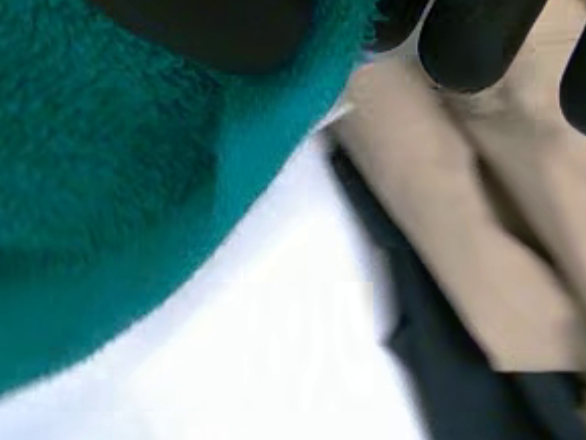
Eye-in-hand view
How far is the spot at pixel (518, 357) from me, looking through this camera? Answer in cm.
~28.9 centimeters
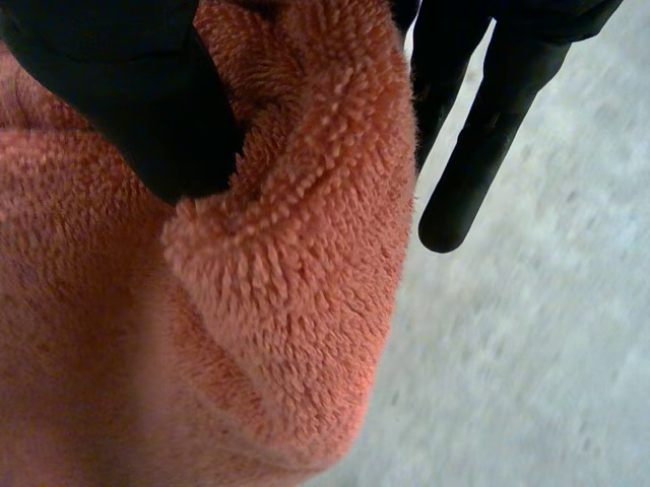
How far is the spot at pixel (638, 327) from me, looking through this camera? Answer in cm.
~59.5 centimeters
